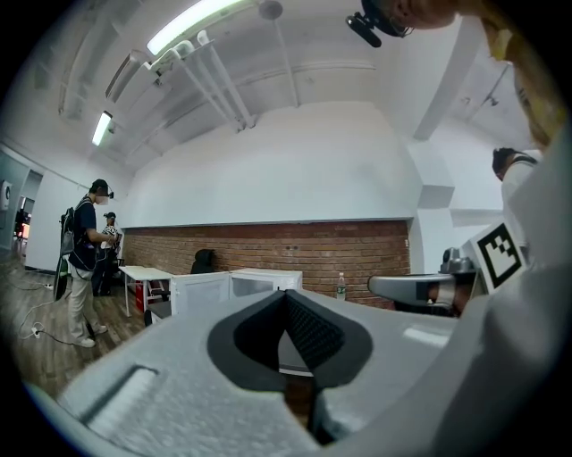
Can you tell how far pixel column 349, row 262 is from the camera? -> about 1.09 m
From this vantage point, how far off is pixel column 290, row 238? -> about 1.26 m
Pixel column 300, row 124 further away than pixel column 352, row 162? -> yes
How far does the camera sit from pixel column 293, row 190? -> about 1.21 m
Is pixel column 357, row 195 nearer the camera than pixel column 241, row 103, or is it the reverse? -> pixel column 357, row 195
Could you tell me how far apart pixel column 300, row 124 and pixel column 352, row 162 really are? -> about 0.81 m
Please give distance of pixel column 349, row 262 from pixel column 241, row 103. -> about 2.12 m
